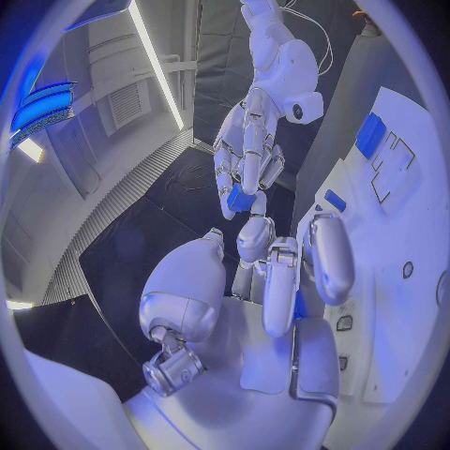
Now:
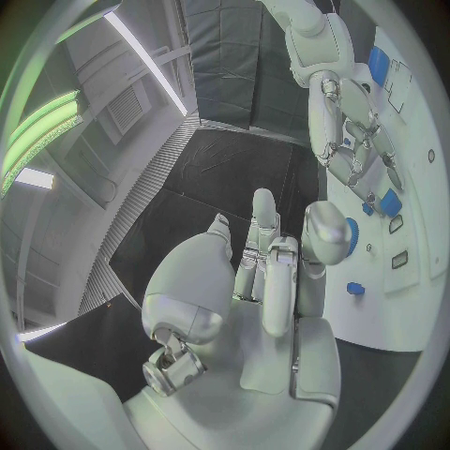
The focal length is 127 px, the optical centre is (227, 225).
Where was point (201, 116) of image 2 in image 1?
[194, 135]
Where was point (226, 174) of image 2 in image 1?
[207, 200]
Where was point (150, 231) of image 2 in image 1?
[124, 237]
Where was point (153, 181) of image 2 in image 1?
[136, 186]
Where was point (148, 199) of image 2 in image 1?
[128, 203]
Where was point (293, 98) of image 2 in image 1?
[285, 140]
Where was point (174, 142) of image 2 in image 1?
[165, 152]
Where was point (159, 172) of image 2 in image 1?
[144, 178]
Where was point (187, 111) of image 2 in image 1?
[183, 125]
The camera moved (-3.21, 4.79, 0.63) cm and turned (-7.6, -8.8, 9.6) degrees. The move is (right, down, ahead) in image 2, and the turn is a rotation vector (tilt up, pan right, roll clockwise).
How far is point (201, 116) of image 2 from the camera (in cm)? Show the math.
Match in image 1: (194, 135)
Lens distortion: too large to triangulate
Estimated depth ≈ 118.8 cm
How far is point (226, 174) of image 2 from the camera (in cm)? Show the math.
Match in image 1: (207, 200)
Lens distortion: too large to triangulate
Estimated depth ≈ 98.3 cm
